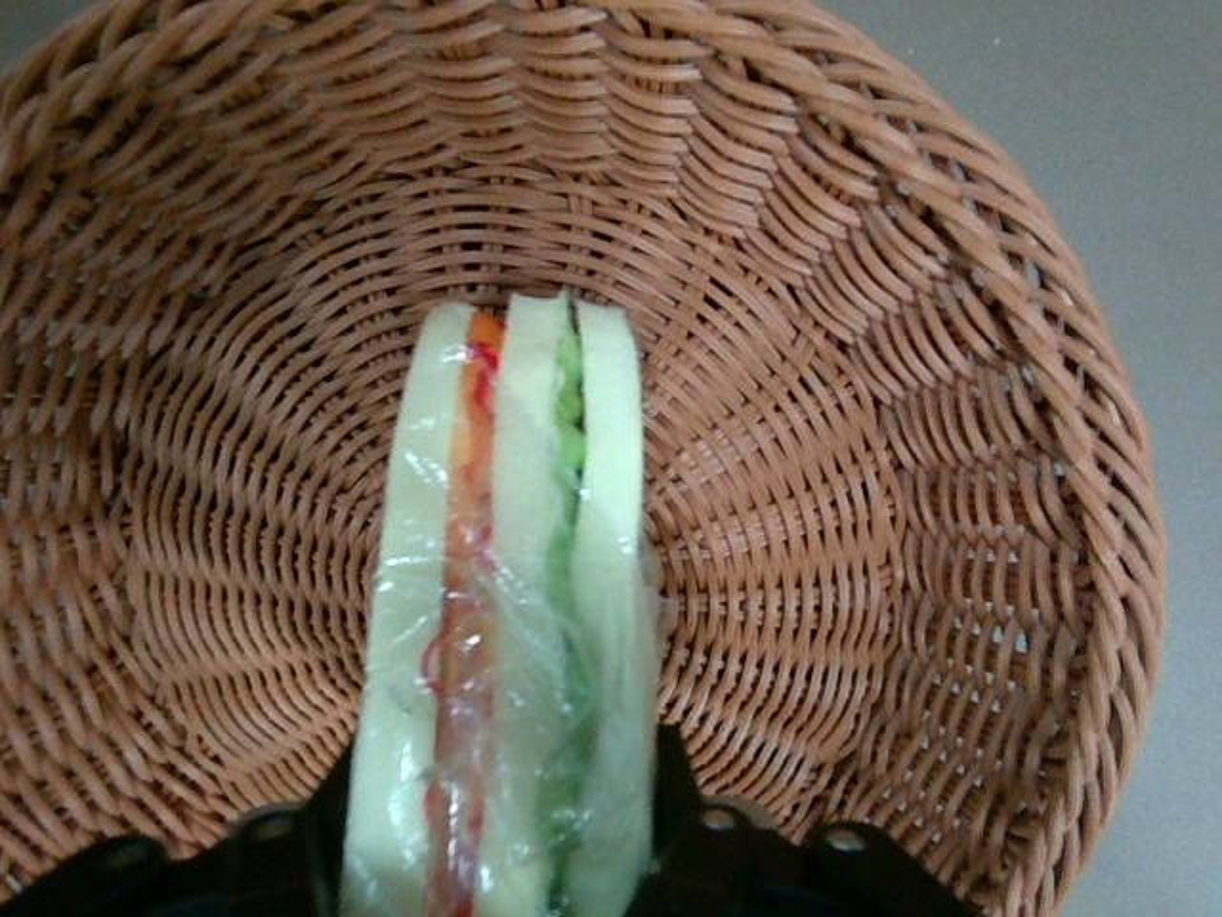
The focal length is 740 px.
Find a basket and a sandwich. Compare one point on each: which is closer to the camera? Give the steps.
Basket: at (905, 530), depth: about 19.5 cm
Sandwich: at (503, 791), depth: about 11.9 cm
Comparison: 11.9 < 19.5
Closer to the camera: sandwich
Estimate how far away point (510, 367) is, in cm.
15.2
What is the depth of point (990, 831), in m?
0.174
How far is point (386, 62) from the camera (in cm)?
15.0
